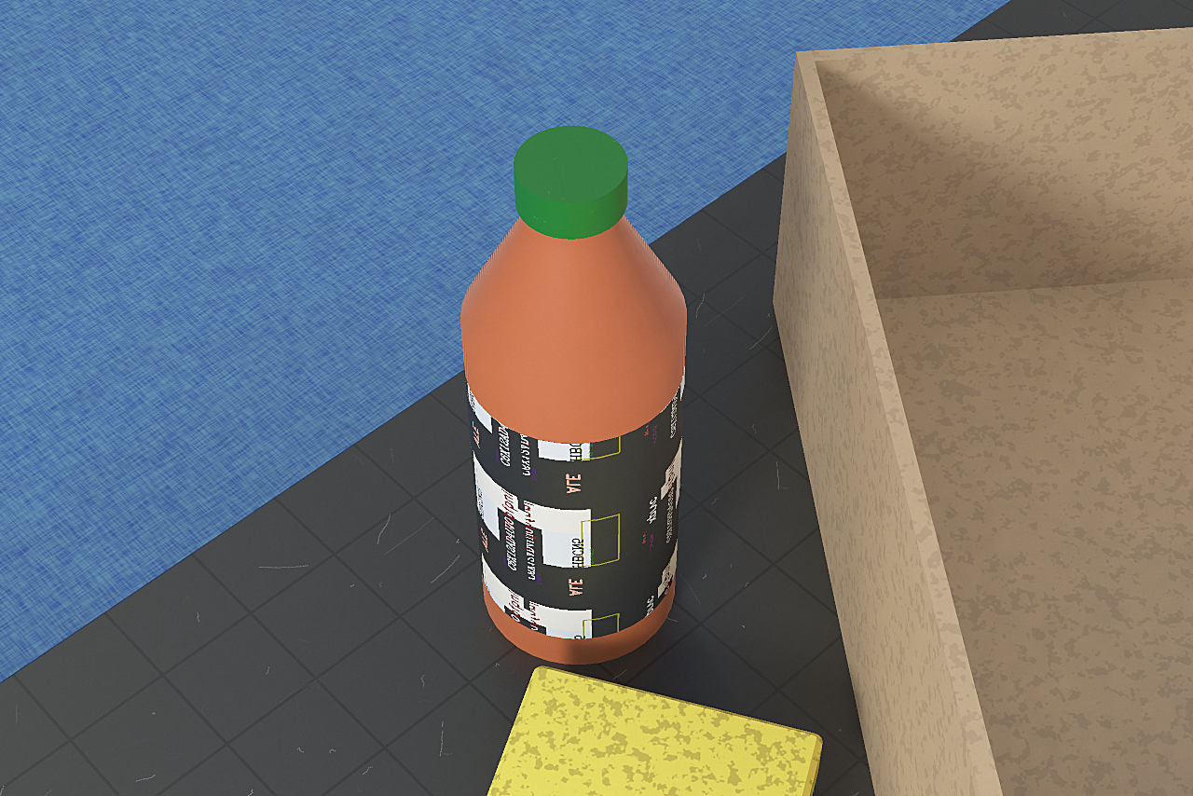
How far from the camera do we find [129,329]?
1.627m

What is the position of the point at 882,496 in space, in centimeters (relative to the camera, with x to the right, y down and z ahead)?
(8.2, 2.8, 54.9)

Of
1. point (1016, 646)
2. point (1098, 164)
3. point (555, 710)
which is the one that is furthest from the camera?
point (1098, 164)

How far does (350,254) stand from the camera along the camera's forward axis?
1.685m

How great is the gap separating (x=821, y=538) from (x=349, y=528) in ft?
0.530

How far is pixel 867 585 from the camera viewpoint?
58.1 cm

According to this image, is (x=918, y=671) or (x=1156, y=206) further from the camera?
(x=1156, y=206)

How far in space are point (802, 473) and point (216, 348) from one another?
40.06 inches

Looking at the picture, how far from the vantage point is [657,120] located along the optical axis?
179.9cm

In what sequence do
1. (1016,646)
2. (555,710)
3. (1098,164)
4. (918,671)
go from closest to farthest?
(918,671) → (555,710) → (1016,646) → (1098,164)

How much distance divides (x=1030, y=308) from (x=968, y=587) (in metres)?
0.133

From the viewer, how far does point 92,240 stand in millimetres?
1698

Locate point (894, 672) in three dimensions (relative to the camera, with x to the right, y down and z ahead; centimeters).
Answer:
(8.5, 7.8, 55.0)

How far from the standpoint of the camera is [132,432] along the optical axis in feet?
5.096

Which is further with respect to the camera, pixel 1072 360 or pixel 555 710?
pixel 1072 360

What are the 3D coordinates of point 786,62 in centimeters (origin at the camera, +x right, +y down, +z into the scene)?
(18.3, -32.3, 185.3)

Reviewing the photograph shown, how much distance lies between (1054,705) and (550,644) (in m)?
0.161

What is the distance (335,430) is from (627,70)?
0.510 meters

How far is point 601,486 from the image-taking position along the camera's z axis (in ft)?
1.822

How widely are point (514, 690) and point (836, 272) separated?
0.551 ft

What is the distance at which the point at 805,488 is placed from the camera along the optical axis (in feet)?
2.203

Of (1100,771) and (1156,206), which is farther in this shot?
(1156,206)

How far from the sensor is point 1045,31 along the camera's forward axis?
836 mm
